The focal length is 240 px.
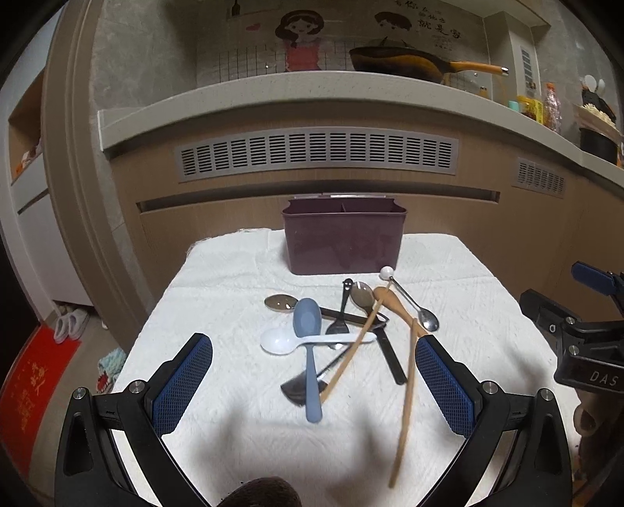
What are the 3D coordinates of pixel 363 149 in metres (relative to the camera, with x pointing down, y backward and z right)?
(-0.211, -0.401, 0.093)

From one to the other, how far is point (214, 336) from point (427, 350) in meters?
0.255

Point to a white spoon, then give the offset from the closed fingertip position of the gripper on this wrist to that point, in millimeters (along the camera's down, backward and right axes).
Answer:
(281, 340), offset (54, -135, -36)

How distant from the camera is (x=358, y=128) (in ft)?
1.247

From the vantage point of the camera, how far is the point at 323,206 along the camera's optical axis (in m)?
0.390

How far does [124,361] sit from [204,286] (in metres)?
0.784

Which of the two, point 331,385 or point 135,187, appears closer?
point 331,385

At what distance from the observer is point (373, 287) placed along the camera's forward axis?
13.54 inches

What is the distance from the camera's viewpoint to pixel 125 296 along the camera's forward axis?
45.9cm

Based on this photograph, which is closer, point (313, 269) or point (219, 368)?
point (219, 368)

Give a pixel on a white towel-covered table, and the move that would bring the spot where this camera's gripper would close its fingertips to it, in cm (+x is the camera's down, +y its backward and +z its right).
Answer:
(242, 425), offset (11.4, -4.6, -6.4)

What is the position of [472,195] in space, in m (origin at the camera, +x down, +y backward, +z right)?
(-0.154, -0.444, 0.364)

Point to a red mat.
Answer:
(27,386)

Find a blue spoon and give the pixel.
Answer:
(308, 351)

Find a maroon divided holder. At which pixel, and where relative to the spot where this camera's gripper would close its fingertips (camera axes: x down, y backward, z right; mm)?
(343, 240), offset (-68, -214, 45)

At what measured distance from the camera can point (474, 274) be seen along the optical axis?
35.4 cm

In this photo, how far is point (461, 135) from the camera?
1.215ft

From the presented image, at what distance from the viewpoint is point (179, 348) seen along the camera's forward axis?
9.88 inches

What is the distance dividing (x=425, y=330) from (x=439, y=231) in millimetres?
305

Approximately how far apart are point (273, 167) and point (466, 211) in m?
0.429

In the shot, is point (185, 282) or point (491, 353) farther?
point (185, 282)

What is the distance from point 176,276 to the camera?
0.384 meters
